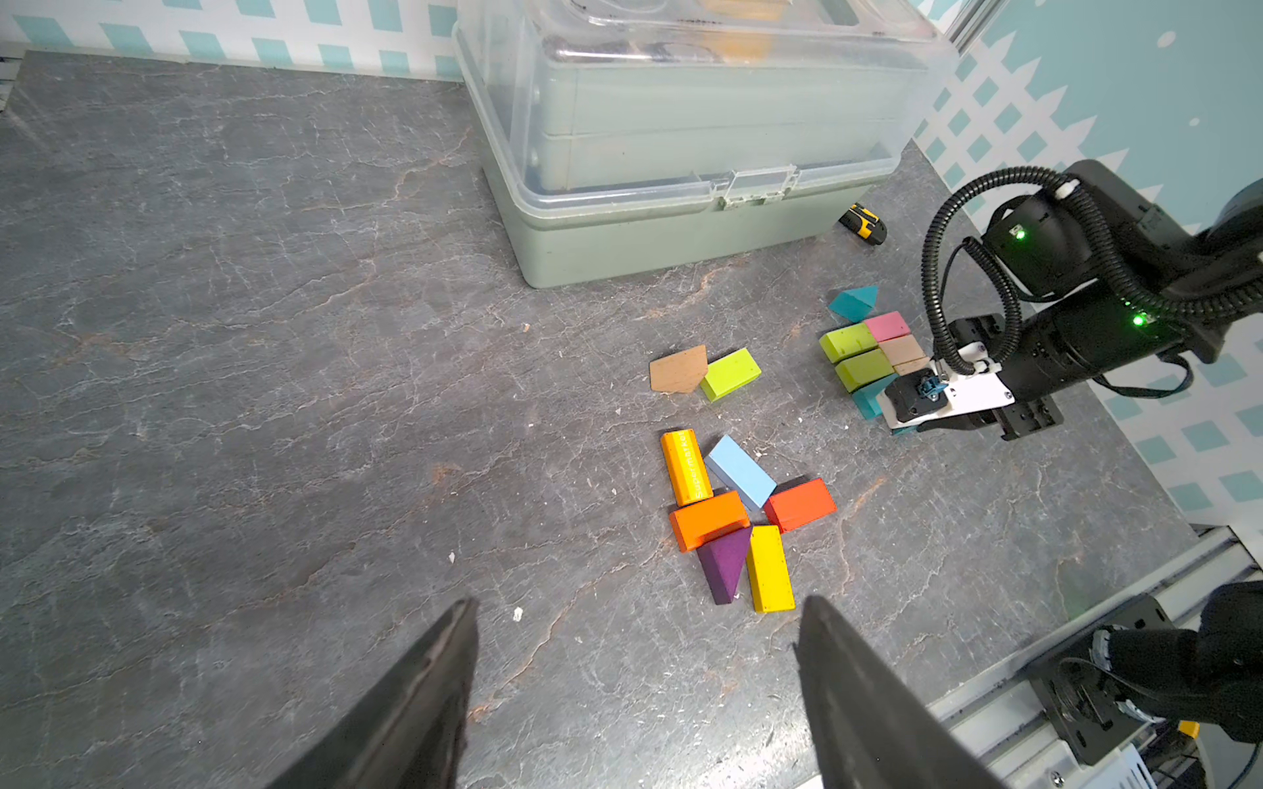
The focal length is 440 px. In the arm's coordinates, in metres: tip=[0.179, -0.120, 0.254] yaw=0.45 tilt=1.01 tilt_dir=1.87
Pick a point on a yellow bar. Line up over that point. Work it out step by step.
Yellow bar: at (686, 467)
Where the gripper would land: (553, 648)
Gap right in the image ≈ 0.097 m
Gap up in the image ≈ 0.124 m
Image right, in the arm's axes = (cos(yaw), sin(yaw)) = (cos(0.45), sin(0.45)) = (0.900, 0.435)
Image up, in the arm's axes = (-sin(yaw), cos(yaw)) = (-0.435, 0.900)
Move = gap right × image right + gap up × image up = 0.097 × (0.900, 0.435) + 0.124 × (-0.435, 0.900) = (0.033, 0.154) m
Target = tip + move = (0.179, -0.120) + (0.033, 0.154) = (0.212, 0.034) m
Distance to move = √(0.033² + 0.154²) = 0.157 m
Lined up to begin with (within 0.02 m)? 0.157 ≥ 0.02, so no
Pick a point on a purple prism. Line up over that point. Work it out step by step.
Purple prism: at (721, 554)
Where the gripper would land: (553, 648)
Gap right in the image ≈ 0.117 m
Gap up in the image ≈ 0.059 m
Image right, in the arm's axes = (cos(yaw), sin(yaw)) = (cos(0.45), sin(0.45)) = (0.900, 0.435)
Image up, in the arm's axes = (-sin(yaw), cos(yaw)) = (-0.435, 0.900)
Move = gap right × image right + gap up × image up = 0.117 × (0.900, 0.435) + 0.059 × (-0.435, 0.900) = (0.080, 0.104) m
Target = tip + move = (0.179, -0.120) + (0.080, 0.104) = (0.259, -0.016) m
Distance to move = √(0.080² + 0.104²) = 0.131 m
Lined up to begin with (within 0.02 m)? 0.131 ≥ 0.02, so no
